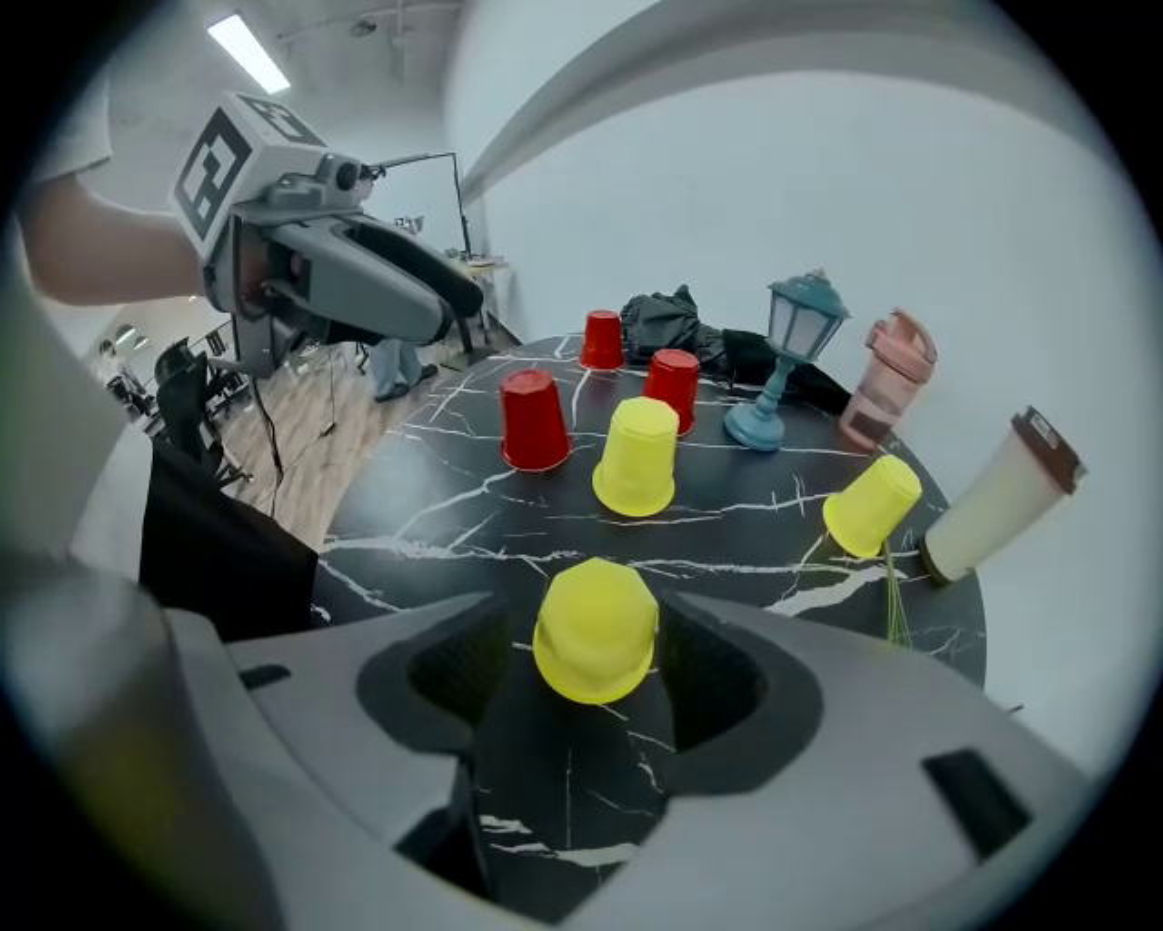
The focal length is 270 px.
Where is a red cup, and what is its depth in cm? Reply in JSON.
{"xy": [531, 422], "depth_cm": 23.4}
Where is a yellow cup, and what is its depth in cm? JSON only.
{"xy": [595, 630], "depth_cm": 10.3}
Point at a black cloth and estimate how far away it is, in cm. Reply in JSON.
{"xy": [673, 319], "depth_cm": 40.8}
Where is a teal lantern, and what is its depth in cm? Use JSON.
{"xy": [795, 355], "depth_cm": 20.9}
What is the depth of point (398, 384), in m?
1.807
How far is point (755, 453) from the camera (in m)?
0.277
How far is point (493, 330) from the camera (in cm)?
261.0
